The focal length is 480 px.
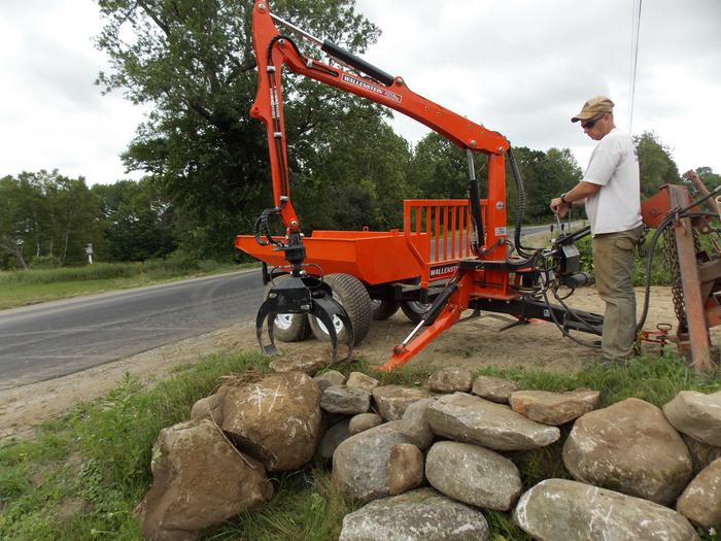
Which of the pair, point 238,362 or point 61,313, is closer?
point 238,362

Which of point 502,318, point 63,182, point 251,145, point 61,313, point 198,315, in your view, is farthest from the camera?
point 63,182

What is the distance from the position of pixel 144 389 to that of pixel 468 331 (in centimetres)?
339

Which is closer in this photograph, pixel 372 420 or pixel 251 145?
pixel 372 420

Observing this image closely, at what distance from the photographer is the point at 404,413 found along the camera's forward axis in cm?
298

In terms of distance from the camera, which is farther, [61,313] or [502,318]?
[61,313]

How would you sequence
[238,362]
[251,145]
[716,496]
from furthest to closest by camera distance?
[251,145] > [238,362] > [716,496]

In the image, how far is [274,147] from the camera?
14.4 ft

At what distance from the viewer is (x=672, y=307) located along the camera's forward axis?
230 inches

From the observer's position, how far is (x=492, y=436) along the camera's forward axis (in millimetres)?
2385

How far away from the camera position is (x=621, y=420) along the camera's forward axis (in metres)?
2.24

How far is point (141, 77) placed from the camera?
1825 centimetres

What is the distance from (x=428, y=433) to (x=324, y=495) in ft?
2.45

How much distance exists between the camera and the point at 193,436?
2.78 m

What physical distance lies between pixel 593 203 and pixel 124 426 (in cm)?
363

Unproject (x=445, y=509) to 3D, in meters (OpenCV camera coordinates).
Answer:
(0.41, 1.16, 2.32)

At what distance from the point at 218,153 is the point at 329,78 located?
18.1m

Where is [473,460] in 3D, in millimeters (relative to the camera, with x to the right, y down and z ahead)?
(565, 950, 2406)

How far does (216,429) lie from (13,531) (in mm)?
1294

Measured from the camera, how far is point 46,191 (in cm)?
4244

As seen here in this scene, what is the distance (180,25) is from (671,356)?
73.6 feet

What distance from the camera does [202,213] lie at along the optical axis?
22.9 meters

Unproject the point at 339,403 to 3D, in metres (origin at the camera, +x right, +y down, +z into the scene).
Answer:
(-0.14, 0.90, 3.25)
